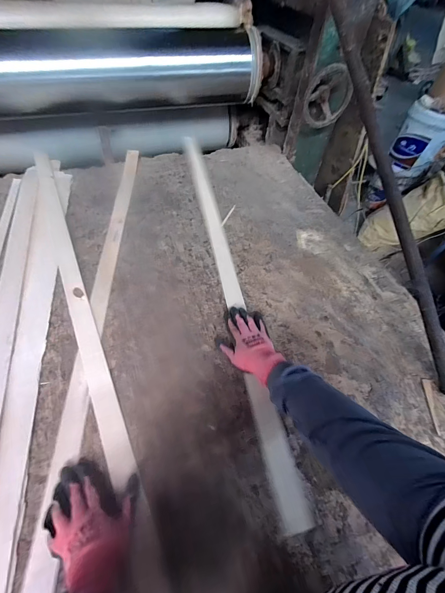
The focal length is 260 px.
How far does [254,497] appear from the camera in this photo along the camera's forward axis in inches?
16.57

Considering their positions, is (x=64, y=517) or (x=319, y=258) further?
(x=319, y=258)

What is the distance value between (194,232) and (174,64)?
666mm

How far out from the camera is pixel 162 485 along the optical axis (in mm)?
426

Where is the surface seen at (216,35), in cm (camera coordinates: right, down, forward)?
(-2.1, -89.2, 90.0)

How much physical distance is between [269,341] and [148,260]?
0.38 meters

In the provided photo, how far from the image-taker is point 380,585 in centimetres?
19.2

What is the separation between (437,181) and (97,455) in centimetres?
213.5

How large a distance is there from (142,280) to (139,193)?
36.2 centimetres

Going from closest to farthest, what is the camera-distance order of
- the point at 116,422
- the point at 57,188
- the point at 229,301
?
the point at 116,422 < the point at 229,301 < the point at 57,188

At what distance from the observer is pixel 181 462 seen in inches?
17.48

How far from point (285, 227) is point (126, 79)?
2.694 ft

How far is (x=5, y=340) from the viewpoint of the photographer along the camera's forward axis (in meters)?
0.55

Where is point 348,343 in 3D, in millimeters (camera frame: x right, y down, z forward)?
(281, 105, 586)

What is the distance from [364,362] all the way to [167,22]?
1.22 m

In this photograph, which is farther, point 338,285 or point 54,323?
point 338,285

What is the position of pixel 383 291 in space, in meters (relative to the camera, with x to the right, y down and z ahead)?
(0.414, -0.012, 0.675)

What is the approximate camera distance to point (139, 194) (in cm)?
85.3

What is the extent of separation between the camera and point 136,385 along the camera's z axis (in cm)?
51.8

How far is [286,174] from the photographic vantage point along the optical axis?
972mm

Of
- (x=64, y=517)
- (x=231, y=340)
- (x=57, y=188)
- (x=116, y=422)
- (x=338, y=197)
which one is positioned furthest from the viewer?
(x=338, y=197)

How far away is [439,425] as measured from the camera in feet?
1.63

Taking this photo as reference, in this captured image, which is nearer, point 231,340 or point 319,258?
point 231,340
